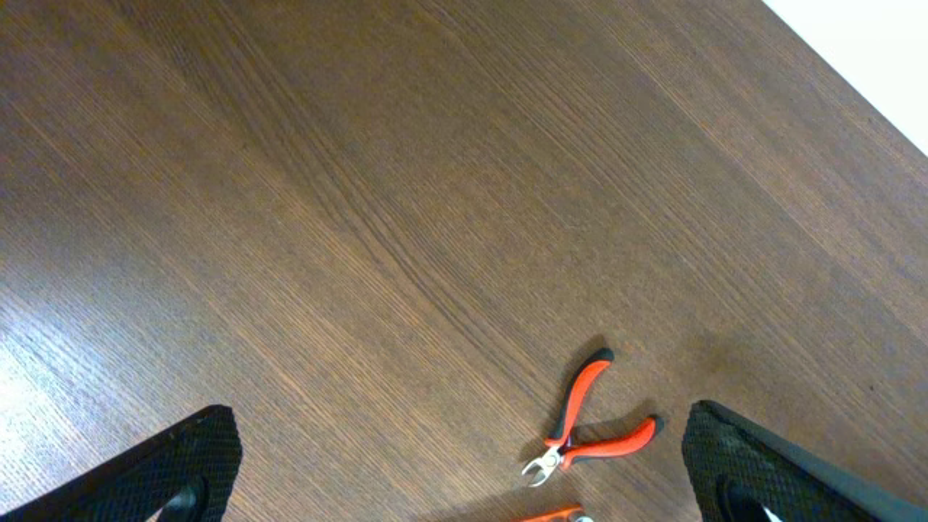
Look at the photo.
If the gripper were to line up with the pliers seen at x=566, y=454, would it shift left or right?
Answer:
right
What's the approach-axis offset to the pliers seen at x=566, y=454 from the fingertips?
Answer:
16.8 centimeters
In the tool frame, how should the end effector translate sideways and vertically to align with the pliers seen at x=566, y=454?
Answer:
right: 7.2 centimeters, down: 19.7 centimeters
